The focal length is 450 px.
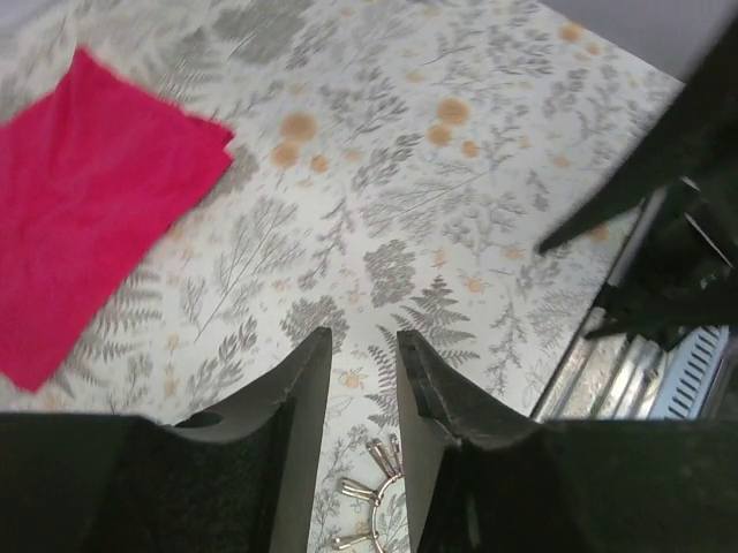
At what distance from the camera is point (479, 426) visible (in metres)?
0.071

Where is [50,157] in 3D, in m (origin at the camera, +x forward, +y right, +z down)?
(0.447, -0.325, -0.127)

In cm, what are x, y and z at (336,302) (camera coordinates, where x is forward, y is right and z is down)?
(43.3, -3.4, 1.9)

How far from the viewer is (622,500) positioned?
0.030 m

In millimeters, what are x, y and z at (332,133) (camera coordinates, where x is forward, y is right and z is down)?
(503, -44, -168)

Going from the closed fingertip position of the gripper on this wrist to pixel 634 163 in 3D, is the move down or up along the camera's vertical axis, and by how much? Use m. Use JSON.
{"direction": "up", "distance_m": 0.066}

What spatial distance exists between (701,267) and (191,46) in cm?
60.7

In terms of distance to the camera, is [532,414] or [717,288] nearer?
[717,288]

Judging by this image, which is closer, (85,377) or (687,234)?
(85,377)

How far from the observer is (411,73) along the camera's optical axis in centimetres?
54.6

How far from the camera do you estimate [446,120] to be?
524 mm

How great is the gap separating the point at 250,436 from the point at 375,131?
487mm

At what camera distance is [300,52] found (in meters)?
0.541

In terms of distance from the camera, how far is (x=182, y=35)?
535mm

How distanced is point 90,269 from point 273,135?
0.753ft

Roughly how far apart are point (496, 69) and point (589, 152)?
156 millimetres

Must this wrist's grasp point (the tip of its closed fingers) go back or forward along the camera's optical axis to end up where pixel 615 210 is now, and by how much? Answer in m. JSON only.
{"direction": "forward", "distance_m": 0.049}

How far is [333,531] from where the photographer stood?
0.363 metres

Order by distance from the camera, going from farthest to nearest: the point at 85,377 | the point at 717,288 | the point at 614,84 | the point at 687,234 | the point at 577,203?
the point at 614,84 > the point at 577,203 > the point at 687,234 > the point at 85,377 > the point at 717,288

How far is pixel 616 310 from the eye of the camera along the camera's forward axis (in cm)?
45.1

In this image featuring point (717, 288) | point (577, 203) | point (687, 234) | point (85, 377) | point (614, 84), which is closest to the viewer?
point (717, 288)

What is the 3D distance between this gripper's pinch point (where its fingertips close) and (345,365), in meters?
0.270

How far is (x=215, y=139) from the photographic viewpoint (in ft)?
1.521

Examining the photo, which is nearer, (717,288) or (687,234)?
(717,288)

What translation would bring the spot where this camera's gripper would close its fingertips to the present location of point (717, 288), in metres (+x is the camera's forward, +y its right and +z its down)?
(0.017, 0.133, -0.016)

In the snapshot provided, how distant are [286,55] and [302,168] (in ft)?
0.536
